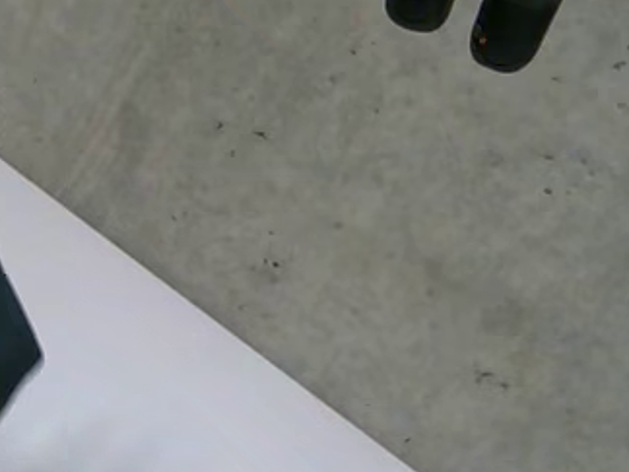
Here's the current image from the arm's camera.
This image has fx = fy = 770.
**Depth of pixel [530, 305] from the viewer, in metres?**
I'd say 0.670 m.

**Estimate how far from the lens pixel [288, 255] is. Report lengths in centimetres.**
The depth is 69.7 cm.

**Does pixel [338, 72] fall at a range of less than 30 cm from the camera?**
no

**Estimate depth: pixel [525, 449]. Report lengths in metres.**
Its depth is about 0.690 m.

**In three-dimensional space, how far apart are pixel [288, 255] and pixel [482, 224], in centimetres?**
Estimated: 16.6 cm.

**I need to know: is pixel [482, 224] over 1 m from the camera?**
no

